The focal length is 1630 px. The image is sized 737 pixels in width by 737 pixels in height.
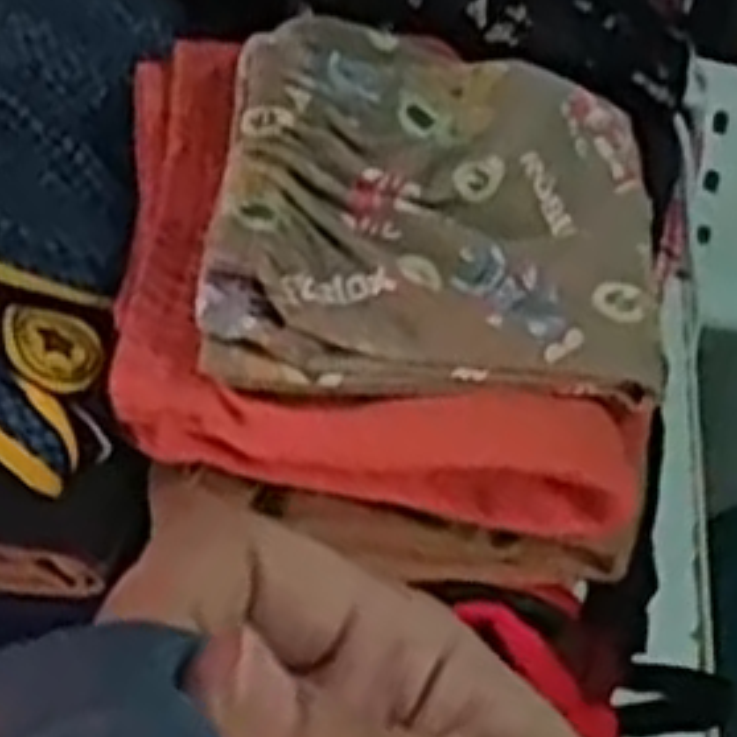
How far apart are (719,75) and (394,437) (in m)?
0.865

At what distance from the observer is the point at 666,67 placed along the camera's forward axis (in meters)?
0.729

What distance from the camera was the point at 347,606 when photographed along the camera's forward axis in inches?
8.66

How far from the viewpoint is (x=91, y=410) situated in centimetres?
62.5

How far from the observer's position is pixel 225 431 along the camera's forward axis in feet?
2.011

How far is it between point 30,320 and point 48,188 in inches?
2.85

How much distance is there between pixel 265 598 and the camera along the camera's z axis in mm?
213

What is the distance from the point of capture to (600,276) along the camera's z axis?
2.095ft

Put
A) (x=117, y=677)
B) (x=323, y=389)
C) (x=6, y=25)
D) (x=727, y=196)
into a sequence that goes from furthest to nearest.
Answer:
(x=727, y=196) → (x=6, y=25) → (x=323, y=389) → (x=117, y=677)

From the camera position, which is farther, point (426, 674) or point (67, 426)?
point (67, 426)

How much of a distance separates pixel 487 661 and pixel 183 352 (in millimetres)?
393

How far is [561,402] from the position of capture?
592 mm

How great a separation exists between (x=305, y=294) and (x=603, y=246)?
0.129 meters

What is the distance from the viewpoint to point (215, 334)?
60.3cm

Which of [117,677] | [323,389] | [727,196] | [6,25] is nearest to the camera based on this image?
[117,677]

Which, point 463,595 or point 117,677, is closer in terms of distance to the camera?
point 117,677

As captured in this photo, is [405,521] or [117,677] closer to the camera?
[117,677]

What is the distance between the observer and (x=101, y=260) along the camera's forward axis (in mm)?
669

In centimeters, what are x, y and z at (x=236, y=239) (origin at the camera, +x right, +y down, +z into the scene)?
(-4.8, -4.7, 59.1)

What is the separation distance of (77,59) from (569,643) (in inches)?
12.57

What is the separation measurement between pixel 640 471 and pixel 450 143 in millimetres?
152

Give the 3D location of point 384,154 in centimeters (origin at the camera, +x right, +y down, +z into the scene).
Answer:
(0.6, -8.2, 62.9)

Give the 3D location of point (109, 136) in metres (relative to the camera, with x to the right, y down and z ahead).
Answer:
(-0.109, -0.097, 0.691)
